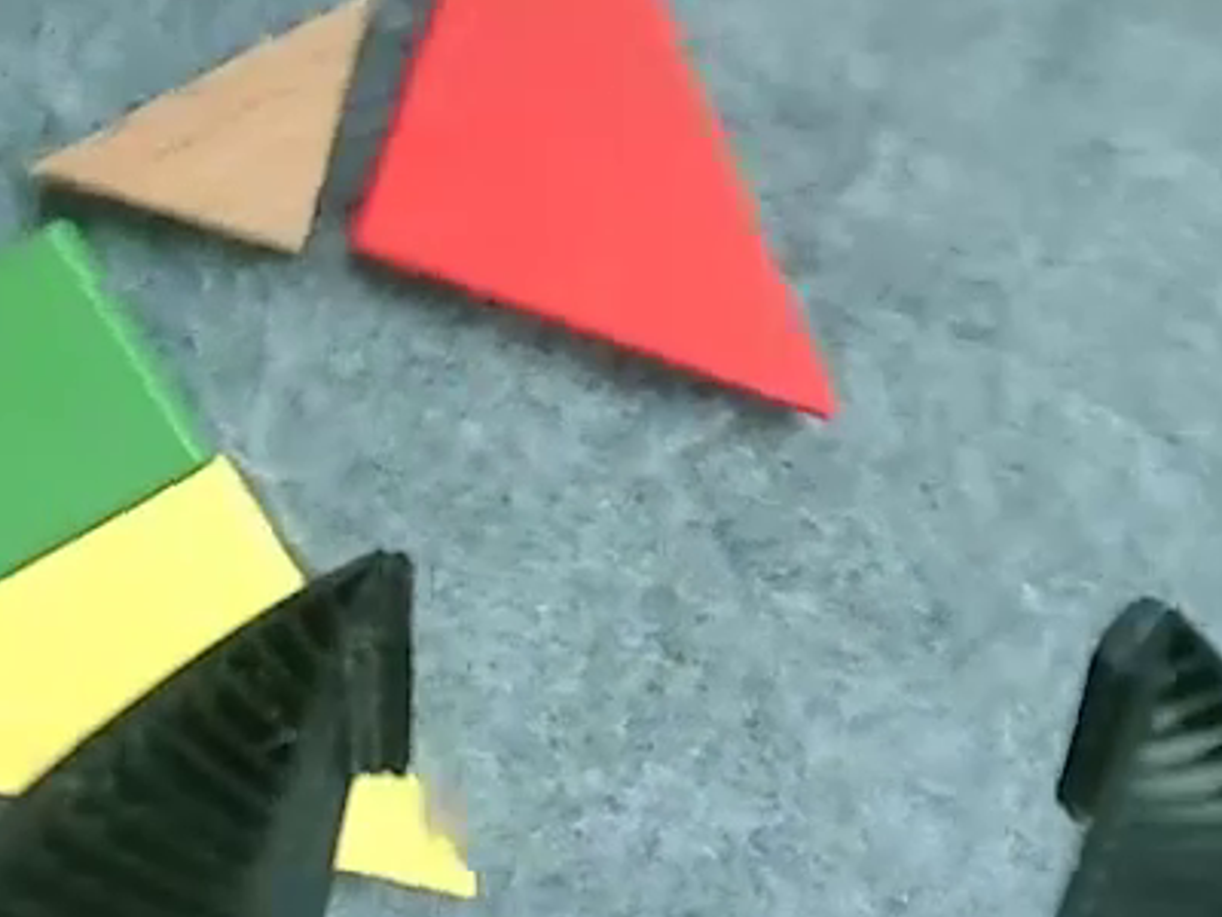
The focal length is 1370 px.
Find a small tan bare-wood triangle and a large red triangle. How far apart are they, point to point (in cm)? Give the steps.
Small tan bare-wood triangle: pixel (218, 136), depth ≈ 16.9 cm
Large red triangle: pixel (560, 105), depth ≈ 17.3 cm
Gap across the image ≈ 4.2 cm
Depth gap = 17.3 − 16.9 = 0.4 cm
Distance = √(gap across the image² + depth gap²) = √(4.2² + 0.4²) = 4.2 cm
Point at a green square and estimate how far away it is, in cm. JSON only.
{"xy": [13, 401], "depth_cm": 16.9}
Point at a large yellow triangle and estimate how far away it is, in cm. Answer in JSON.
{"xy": [56, 655], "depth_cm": 17.2}
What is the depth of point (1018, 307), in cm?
19.5
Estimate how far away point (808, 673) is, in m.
0.20
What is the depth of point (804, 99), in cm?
18.7
